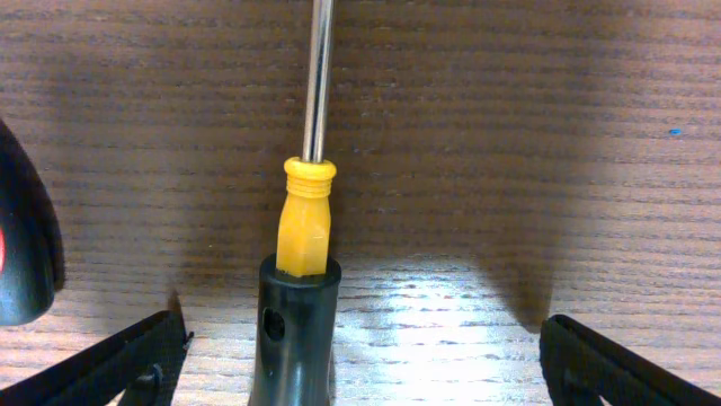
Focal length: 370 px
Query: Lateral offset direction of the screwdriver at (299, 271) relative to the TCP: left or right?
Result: left
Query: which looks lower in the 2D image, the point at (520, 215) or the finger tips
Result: the finger tips
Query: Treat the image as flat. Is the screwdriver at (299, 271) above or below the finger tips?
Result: above
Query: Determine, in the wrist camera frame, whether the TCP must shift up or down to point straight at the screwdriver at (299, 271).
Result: up
